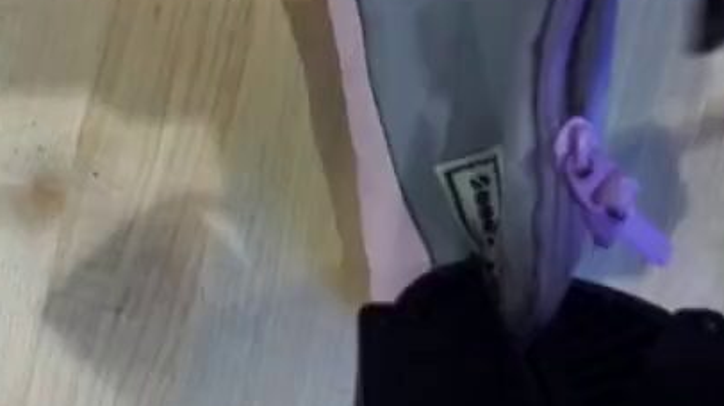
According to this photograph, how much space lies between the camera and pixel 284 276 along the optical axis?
0.23m

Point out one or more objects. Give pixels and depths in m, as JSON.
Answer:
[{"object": "bag", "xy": [468, 77], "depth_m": 0.182}]

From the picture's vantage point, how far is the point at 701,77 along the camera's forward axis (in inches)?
10.79

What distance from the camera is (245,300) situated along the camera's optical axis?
225 mm

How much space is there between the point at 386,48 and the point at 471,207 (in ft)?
0.17

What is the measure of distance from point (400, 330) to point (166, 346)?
0.10 metres

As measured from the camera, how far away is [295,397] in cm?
23.3

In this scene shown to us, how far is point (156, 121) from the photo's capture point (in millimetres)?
213

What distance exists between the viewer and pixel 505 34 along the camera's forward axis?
0.17 m

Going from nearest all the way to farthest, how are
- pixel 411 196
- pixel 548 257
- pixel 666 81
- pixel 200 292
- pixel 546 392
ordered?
pixel 546 392 → pixel 548 257 → pixel 411 196 → pixel 200 292 → pixel 666 81

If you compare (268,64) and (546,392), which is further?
(268,64)

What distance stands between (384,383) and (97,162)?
0.13m

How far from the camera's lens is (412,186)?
19.1 cm

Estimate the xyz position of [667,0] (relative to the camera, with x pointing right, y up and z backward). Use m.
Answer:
(0.121, 0.080, -0.266)

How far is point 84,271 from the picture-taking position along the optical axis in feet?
0.69

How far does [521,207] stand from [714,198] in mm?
157

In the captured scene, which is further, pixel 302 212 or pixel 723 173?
pixel 723 173

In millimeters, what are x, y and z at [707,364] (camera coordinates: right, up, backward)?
(76, -36, -144)
